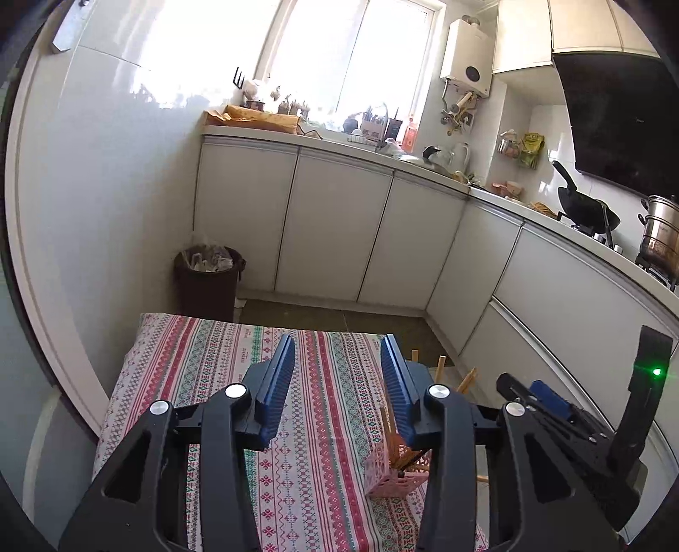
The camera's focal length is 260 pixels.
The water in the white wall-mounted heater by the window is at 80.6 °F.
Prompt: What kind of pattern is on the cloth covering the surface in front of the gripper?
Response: Colorful stripes with small decorative motifs

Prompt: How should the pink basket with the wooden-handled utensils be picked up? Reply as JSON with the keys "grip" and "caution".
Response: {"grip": "Hold the basket gently by its rim or sides and lift it upright", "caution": "Avoid tipping it, since the long utensils could fall out or make it topple"}

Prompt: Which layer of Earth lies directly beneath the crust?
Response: The mantle

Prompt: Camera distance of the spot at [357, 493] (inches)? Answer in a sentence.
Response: I'd say 11.7 inches.

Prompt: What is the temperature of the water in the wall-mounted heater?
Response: 80.6 °F

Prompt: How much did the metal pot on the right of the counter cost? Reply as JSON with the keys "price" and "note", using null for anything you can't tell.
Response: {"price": null, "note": "The price of the pot can't be told from the photo."}

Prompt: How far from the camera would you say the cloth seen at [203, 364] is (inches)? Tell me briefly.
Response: Roughly 17.4 inches from the viewpoint.

